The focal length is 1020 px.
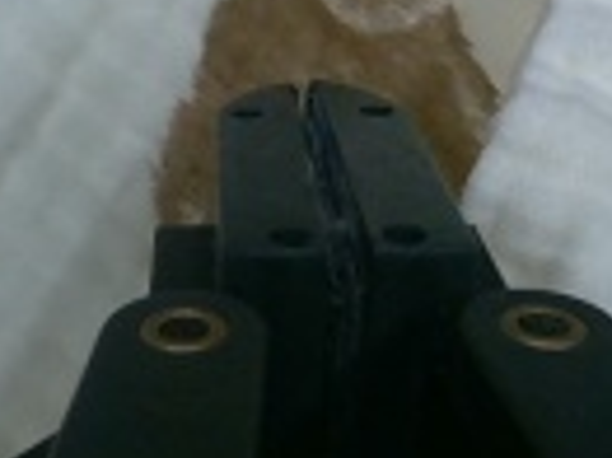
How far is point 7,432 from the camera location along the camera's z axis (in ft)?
0.33

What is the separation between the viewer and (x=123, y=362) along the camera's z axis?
2.82 inches

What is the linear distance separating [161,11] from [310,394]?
0.05m

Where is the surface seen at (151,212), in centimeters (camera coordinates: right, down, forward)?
(-1.7, -0.2, 10.8)

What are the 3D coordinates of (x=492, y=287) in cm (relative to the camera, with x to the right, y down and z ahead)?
(1.5, 0.5, 8.5)

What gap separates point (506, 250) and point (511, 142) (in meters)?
0.01

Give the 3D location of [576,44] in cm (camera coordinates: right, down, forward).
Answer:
(3.2, -2.2, 12.1)

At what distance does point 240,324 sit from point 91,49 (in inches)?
1.92

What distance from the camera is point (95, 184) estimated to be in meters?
0.11

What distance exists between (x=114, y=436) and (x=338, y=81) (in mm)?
61

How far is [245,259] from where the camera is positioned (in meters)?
0.08

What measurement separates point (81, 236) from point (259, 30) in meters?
0.03

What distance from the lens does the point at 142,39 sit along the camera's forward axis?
11.3cm

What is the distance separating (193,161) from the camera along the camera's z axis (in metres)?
0.11

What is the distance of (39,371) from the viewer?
0.336 ft

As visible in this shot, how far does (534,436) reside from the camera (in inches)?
2.59

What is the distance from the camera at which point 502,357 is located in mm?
74
